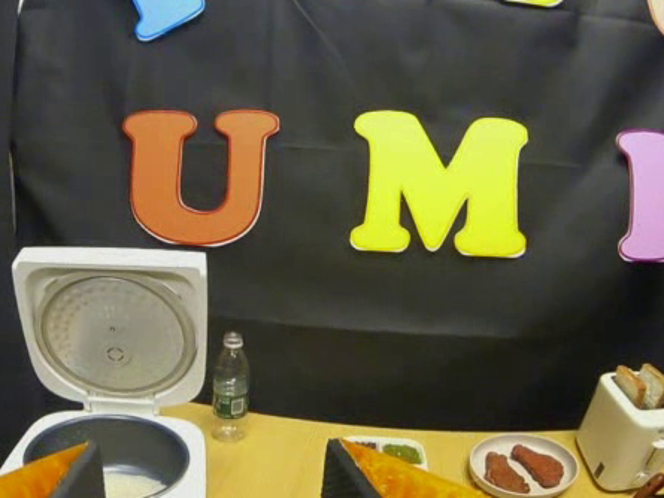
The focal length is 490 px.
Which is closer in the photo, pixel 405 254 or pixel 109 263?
pixel 109 263

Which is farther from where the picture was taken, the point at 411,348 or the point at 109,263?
the point at 411,348

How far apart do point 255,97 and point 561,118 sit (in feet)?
1.93

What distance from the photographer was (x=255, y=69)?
0.82m

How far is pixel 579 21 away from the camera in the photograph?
76.4 cm

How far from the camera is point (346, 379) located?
88.3cm

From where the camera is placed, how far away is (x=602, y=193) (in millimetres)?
807

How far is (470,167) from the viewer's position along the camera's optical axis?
846 mm

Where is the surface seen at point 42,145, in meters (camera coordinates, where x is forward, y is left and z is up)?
(0.827, 0.586, 0.247)

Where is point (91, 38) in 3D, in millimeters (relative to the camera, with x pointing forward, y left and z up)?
(802, 474, 503)

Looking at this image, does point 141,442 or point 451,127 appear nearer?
point 141,442

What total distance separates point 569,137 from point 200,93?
2.330 feet

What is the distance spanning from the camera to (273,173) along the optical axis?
854 millimetres

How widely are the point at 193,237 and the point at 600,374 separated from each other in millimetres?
886

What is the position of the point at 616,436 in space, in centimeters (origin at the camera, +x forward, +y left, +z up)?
(56.4, -43.9, -30.5)

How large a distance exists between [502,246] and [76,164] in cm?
84.8

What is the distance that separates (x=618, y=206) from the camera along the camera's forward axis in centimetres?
80.6

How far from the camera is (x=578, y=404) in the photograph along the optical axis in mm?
868

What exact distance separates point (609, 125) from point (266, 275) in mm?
752

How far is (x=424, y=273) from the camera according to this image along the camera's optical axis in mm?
872

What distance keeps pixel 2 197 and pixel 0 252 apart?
5.15 inches
